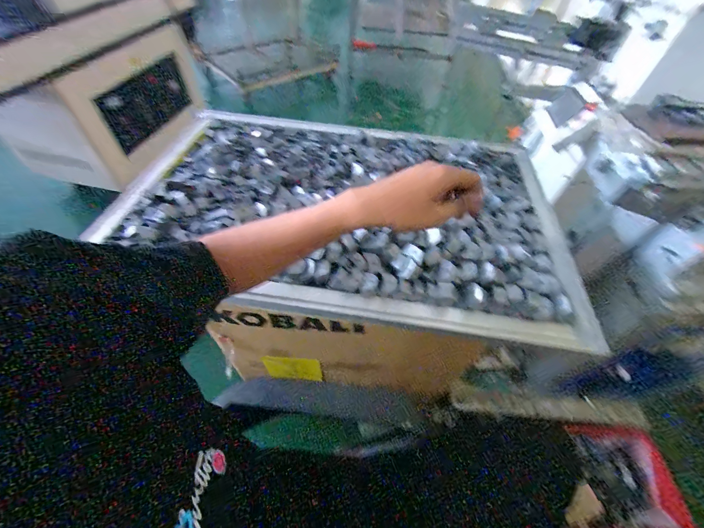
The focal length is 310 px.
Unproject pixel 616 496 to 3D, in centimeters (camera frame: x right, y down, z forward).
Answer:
(72.0, 63.3, 83.4)

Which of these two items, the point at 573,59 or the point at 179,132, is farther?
the point at 179,132

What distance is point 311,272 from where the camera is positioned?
1.681 feet

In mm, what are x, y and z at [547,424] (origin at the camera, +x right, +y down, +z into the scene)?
(565, 464, 883)

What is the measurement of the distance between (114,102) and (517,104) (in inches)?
67.37

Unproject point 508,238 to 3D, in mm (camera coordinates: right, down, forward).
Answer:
(293, -48, 573)

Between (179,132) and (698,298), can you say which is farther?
(179,132)

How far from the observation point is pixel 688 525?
2.420 ft

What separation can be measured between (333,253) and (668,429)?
1078mm

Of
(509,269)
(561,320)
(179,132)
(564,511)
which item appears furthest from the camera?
(179,132)

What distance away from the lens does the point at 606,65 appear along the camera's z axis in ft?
2.890

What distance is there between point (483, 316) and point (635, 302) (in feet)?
1.267

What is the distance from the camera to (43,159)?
56.10 inches

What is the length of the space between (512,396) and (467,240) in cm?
63.7

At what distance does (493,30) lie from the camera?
3.263 feet

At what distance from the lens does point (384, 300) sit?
48.4cm

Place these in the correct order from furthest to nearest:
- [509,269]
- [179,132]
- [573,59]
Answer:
[179,132], [573,59], [509,269]

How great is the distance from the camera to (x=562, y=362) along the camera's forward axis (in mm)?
857

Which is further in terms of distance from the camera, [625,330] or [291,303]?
[625,330]

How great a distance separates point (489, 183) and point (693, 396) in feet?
2.812

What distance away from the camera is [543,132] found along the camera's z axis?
111.1cm

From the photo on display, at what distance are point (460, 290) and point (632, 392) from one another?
689 millimetres

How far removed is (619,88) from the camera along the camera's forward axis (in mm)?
845
